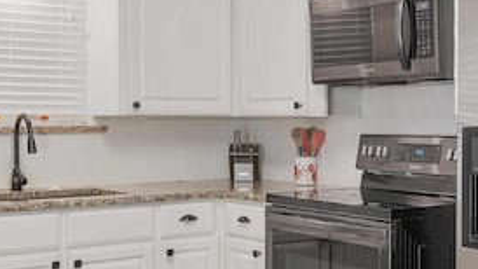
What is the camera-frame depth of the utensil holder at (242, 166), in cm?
427.7
